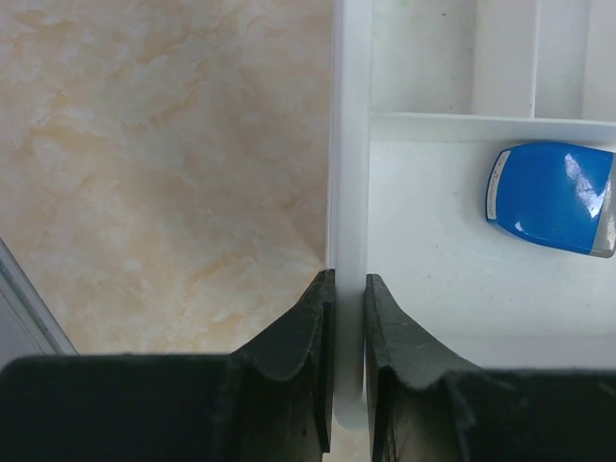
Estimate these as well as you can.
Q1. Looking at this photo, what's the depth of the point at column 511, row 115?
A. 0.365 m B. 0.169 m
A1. B. 0.169 m

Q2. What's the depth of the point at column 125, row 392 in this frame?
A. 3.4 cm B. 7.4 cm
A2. A. 3.4 cm

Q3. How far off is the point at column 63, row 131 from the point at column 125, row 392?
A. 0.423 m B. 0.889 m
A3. A. 0.423 m

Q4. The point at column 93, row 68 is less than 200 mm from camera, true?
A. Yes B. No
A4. B. No

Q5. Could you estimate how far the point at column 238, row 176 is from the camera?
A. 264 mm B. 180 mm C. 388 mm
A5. C. 388 mm

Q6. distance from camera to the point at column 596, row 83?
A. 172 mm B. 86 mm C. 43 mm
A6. A. 172 mm

